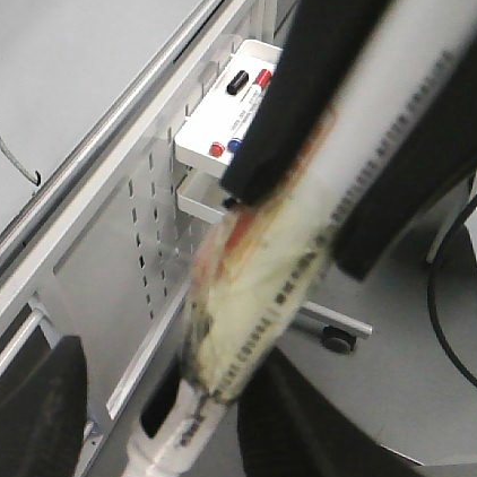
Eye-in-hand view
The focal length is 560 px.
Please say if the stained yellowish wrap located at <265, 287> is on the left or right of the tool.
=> right
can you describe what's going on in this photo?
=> a black gripper is holding a white, pen-shaped object with printed text and a stained yellowish patch, close to the camera. behind it there's a white perforated panel with trays attached, one of them holding some pens and caps. the floor below is grey, with a black cable on the right.
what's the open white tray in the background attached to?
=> it's attached to the white perforated panel.
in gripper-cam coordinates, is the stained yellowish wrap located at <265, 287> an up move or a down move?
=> up
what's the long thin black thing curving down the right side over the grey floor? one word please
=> cable
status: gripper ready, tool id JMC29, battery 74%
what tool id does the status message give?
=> the tool id is JMC29.
